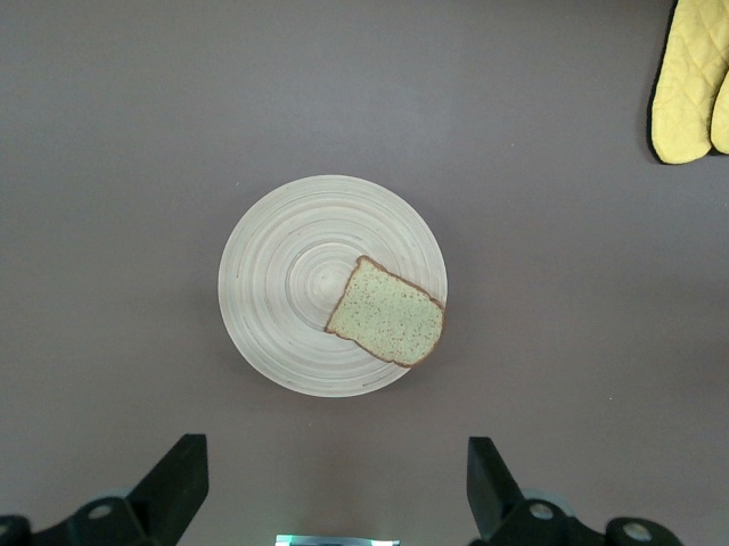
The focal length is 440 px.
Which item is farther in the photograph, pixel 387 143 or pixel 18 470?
pixel 18 470

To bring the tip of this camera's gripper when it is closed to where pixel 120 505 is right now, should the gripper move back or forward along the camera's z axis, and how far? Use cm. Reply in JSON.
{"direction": "back", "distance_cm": 5.8}

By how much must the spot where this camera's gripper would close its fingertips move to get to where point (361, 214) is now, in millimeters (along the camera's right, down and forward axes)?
(2, -146, 413)

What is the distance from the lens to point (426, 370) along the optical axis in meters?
0.65

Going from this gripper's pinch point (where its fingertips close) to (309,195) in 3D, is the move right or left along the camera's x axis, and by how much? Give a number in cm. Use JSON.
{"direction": "left", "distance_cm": 6.5}

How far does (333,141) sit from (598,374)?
518mm

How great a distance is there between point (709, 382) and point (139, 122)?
0.90 meters

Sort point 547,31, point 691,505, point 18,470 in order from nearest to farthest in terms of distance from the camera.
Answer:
1. point 547,31
2. point 18,470
3. point 691,505

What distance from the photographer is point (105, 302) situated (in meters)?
0.60

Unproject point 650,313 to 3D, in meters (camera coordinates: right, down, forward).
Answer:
(0.419, 0.052, 0.648)

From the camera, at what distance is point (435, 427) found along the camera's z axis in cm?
66.4

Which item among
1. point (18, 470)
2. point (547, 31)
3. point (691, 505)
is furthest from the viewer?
point (691, 505)

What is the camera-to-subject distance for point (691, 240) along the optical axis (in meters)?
0.63

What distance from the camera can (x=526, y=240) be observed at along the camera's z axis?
0.62 m

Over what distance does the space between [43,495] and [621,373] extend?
2.893ft

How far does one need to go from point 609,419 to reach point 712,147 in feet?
1.37

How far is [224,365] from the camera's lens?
63.2 cm

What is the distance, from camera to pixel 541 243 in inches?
24.50

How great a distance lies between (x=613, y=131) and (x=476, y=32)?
9.05 inches

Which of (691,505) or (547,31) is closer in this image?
(547,31)

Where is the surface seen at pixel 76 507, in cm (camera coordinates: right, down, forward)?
(-43.6, 34.5, 65.6)

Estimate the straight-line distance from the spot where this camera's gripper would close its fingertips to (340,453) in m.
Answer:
0.54

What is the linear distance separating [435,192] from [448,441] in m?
0.37

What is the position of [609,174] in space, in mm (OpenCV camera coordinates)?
(336, -144, 609)

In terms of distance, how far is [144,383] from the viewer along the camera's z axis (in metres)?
0.63

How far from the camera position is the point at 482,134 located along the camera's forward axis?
0.59 meters

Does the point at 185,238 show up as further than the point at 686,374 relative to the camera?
No
